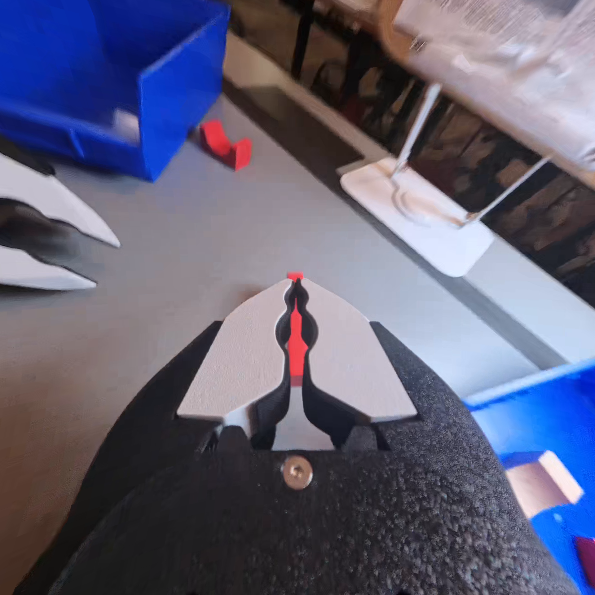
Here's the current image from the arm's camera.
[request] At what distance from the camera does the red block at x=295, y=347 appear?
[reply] 218 mm
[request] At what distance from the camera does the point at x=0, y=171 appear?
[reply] 155 mm
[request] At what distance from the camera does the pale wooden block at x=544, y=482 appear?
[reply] 191 mm
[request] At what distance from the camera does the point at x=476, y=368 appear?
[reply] 264 mm
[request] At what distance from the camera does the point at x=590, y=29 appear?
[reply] 197 mm
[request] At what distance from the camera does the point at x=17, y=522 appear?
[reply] 136 mm
